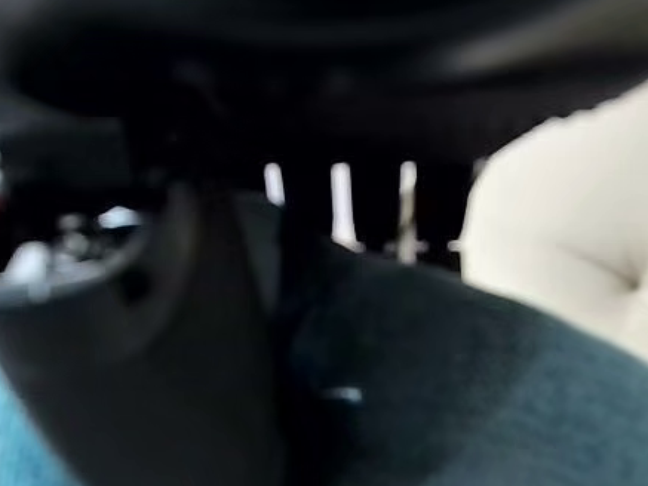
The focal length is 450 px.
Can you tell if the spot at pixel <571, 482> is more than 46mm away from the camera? Yes.
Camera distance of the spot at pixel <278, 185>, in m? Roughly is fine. Roughly 0.09m.
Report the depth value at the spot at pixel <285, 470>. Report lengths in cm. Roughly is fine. Roughly 8cm.
